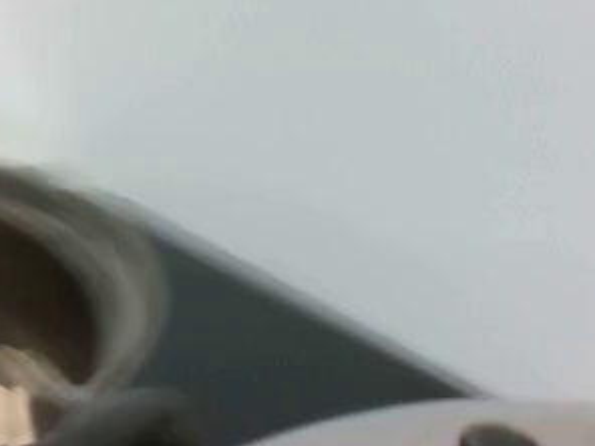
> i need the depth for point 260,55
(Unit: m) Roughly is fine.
Roughly 0.58m from the viewpoint.
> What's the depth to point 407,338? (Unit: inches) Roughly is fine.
Around 23in.
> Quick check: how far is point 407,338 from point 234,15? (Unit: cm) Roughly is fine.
About 17cm.
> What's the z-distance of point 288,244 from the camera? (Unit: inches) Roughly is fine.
The depth is 24in.
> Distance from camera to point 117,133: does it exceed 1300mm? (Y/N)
N
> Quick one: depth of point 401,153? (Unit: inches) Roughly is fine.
The camera is 21in from point 401,153.
